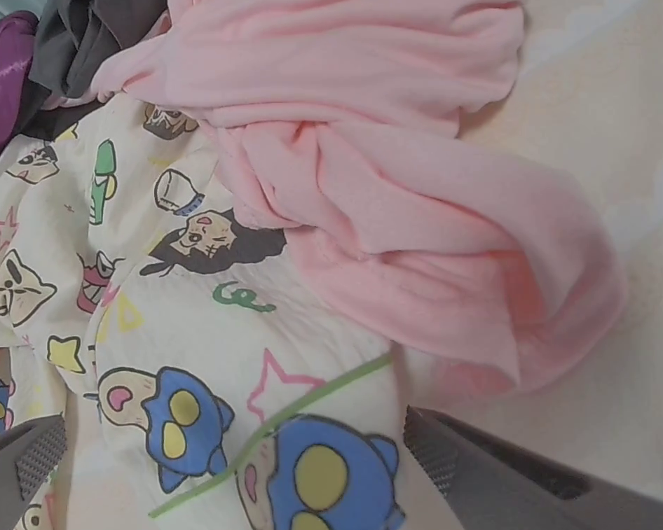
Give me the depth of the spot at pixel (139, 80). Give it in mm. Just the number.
163
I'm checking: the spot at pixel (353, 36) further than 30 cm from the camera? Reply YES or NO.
NO.
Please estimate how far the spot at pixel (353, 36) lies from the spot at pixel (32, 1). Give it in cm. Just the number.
141.8
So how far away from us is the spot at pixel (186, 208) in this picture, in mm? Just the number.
172
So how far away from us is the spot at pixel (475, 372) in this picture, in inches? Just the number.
4.0
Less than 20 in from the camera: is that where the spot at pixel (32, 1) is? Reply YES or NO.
NO.
